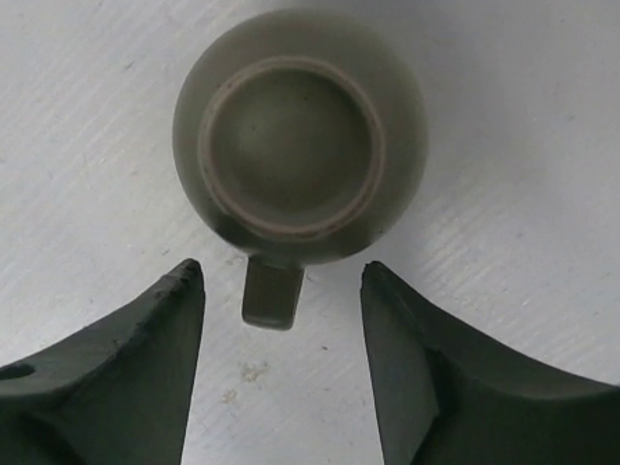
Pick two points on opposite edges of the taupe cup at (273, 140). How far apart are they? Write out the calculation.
Actual span ≈ 5.7 cm
Endpoints: (196, 64), (374, 239)
Span in pixels = √((374 − 196)² + (239 − 64)²) = 250 px
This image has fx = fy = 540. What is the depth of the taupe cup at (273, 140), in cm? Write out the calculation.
Distance = focal length × actual span / span in pixels = 540 × 5.7 / 250 = 12.3 cm
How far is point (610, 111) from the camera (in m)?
0.154
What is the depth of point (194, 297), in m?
0.132
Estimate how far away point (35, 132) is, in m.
0.179
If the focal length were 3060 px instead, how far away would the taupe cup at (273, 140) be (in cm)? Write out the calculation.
Distance = focal length × actual span / span in pixels = 3060 × 5.7 / 250 = 69.8 cm
